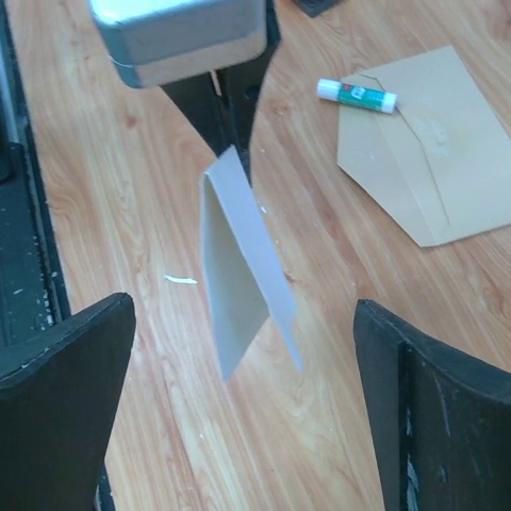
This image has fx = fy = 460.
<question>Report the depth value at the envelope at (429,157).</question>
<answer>About 45.0 centimeters.</answer>
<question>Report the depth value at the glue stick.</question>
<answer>About 46.9 centimeters.</answer>
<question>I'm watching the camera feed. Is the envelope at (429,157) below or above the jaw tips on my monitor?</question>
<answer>Above.</answer>
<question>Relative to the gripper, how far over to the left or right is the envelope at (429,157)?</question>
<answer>Right by 17.2 centimeters.</answer>
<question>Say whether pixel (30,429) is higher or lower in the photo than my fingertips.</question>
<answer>Lower.</answer>
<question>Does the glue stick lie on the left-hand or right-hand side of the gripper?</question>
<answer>Right.</answer>
